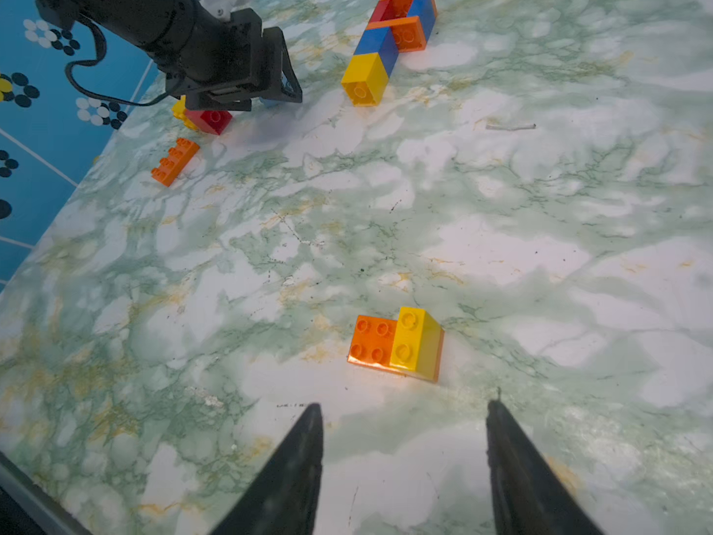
Your fingertips get to the lego letter seen at (390, 38) if you move the hand 13 millimetres to the left, 107 millimetres up and 354 millimetres forward.
Only counting the approach direction, the taller yellow two-stud brick seen at (415, 341) is forward of the fingertip plane by 75 millimetres.
The side offset from the fingertips to the taller yellow two-stud brick seen at (415, 341) works out to 6 millimetres to the right.
Relative to my fingers, the flat orange four-stud plate seen at (372, 341) is on my left.
For the fingertips to be even with the flat orange four-stud plate seen at (372, 341), the arm must advance 99 millimetres.
